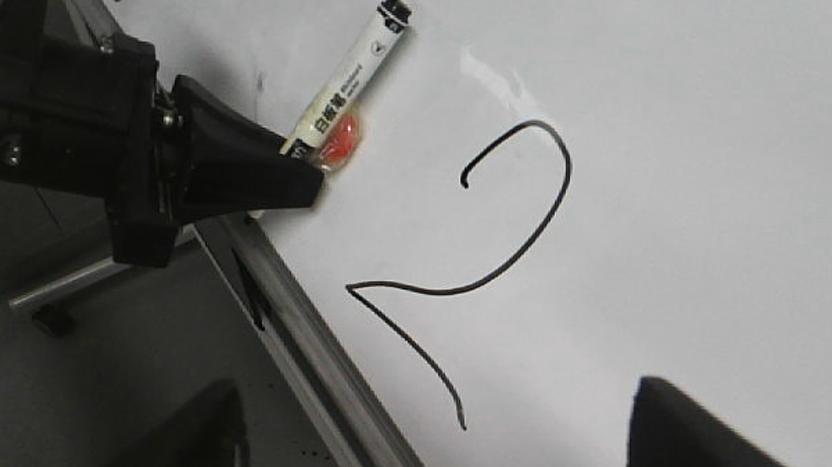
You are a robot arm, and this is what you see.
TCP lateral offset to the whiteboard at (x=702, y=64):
Right by 9 centimetres.
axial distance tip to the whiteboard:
16 centimetres.
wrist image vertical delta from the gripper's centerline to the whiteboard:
Up by 4 centimetres.
